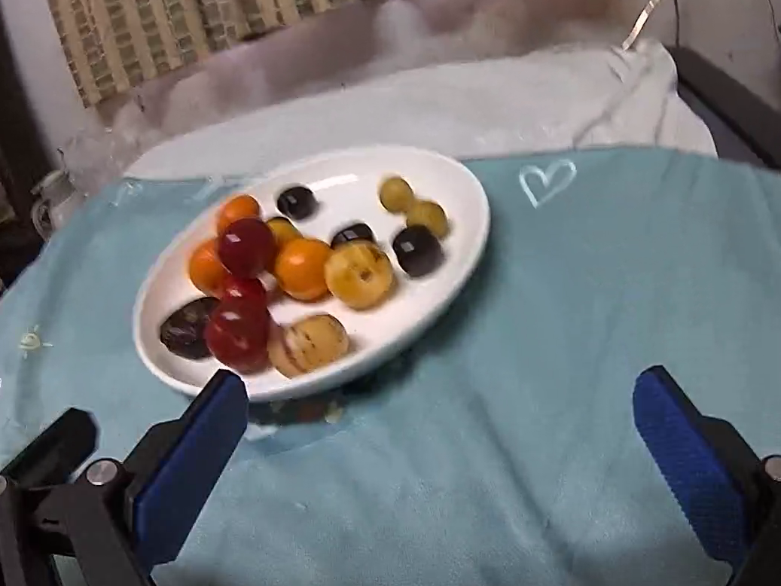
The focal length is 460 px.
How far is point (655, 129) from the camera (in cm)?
33.3
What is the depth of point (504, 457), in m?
0.180
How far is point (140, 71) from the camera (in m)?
1.011
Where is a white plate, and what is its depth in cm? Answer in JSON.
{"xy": [346, 178], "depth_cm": 39.3}
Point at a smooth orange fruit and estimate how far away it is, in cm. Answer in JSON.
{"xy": [300, 263], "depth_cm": 27.4}
